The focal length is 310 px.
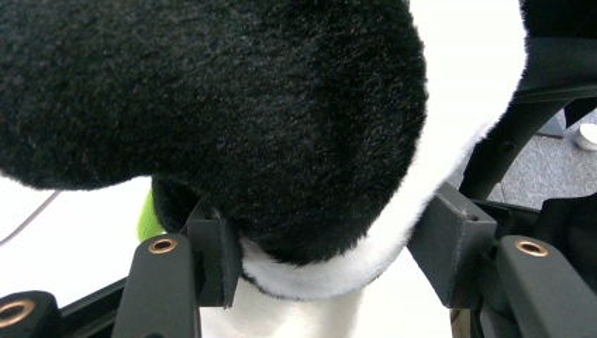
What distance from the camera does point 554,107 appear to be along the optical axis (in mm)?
383

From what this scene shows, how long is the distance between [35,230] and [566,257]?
0.514m

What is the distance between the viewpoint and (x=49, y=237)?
0.817ft

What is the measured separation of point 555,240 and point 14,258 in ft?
1.721

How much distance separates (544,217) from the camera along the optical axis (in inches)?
14.61

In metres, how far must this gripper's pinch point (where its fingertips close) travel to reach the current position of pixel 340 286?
0.035

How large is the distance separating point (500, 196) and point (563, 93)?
88.7cm

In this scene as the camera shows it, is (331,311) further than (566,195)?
No

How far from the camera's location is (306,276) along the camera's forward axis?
107 millimetres

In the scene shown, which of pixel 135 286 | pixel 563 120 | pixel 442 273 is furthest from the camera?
pixel 563 120

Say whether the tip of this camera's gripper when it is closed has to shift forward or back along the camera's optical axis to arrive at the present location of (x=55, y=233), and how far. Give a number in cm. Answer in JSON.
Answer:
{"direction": "forward", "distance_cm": 13.8}

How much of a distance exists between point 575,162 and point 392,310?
139.7cm

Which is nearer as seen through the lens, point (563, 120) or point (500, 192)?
point (500, 192)

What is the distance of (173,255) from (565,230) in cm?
43.8

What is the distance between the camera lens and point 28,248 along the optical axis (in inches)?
9.59

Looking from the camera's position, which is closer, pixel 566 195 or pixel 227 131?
pixel 227 131

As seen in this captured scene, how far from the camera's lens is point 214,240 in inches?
2.88

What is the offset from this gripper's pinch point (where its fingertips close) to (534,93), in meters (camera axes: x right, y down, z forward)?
(0.247, -0.090, 0.216)

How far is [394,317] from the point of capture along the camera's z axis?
22.5cm

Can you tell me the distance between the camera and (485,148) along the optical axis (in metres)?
0.469

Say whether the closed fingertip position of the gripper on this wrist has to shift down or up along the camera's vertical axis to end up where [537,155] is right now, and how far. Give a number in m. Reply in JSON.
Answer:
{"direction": "up", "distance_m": 0.061}

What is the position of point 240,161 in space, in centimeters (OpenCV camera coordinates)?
(-1.4, -0.2, 7.5)

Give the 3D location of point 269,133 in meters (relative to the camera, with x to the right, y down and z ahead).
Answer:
(-0.007, -0.009, 0.074)

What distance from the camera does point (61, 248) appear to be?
24.5cm

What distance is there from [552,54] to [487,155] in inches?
6.48

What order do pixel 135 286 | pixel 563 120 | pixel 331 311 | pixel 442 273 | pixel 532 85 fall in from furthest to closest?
1. pixel 563 120
2. pixel 532 85
3. pixel 331 311
4. pixel 442 273
5. pixel 135 286

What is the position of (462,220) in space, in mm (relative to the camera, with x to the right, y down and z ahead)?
(39, 12, 72)
